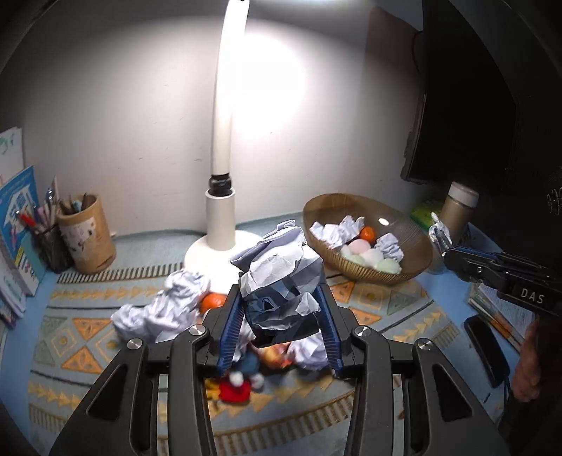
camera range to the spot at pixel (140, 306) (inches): 10.3
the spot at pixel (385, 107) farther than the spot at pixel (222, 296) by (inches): 4.8
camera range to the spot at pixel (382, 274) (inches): 10.9
